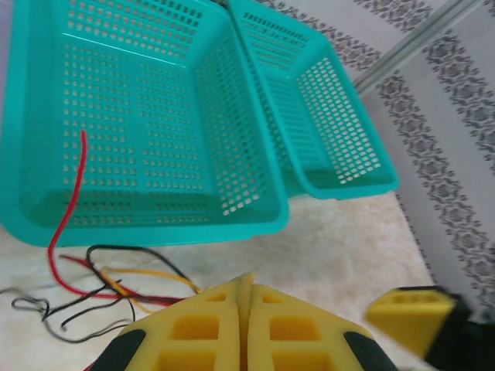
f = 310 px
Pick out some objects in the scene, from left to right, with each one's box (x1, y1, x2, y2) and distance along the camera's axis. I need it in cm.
1. teal plastic basket: [0, 0, 288, 246]; 45.2 cm
2. black wire: [0, 285, 136, 344]; 27.1 cm
3. red wire: [59, 254, 183, 307]; 33.1 cm
4. black wire: [86, 245, 191, 304]; 31.1 cm
5. teal plastic basket: [227, 0, 398, 199]; 60.6 cm

